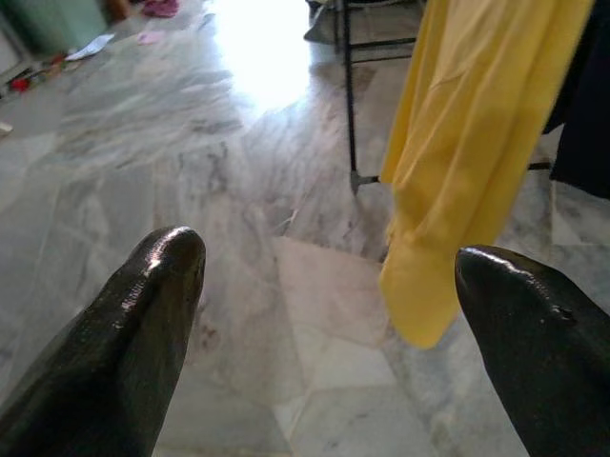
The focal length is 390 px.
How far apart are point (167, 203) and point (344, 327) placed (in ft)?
1.918

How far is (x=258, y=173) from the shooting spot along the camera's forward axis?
106.2 cm

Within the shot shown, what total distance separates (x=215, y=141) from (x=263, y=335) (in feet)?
2.155

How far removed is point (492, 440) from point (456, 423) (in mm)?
58

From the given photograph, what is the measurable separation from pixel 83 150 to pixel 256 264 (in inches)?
30.23

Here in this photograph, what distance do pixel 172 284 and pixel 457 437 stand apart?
70.0 centimetres

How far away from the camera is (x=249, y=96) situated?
4.280 ft

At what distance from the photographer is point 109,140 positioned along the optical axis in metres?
1.237

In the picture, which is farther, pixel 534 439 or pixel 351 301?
pixel 351 301

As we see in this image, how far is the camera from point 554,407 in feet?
0.214

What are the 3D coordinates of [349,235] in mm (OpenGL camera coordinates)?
(98, -16, -901)

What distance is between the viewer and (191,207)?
3.311ft

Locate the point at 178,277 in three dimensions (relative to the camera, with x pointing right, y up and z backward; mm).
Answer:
(-27, -10, -79)

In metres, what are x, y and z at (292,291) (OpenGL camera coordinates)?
(-0.033, -0.136, -0.826)

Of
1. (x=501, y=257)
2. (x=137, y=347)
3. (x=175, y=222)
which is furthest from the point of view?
(x=175, y=222)

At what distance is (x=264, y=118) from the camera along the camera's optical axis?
48.01 inches

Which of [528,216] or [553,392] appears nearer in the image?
[553,392]

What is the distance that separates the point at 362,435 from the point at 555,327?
0.666 meters

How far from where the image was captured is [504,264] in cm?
8.3

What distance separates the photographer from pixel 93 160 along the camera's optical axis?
118.2cm

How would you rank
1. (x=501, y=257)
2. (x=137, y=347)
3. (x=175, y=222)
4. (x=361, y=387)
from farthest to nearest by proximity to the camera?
(x=175, y=222), (x=361, y=387), (x=501, y=257), (x=137, y=347)

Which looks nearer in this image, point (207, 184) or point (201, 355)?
point (201, 355)

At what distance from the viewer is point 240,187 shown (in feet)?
3.403
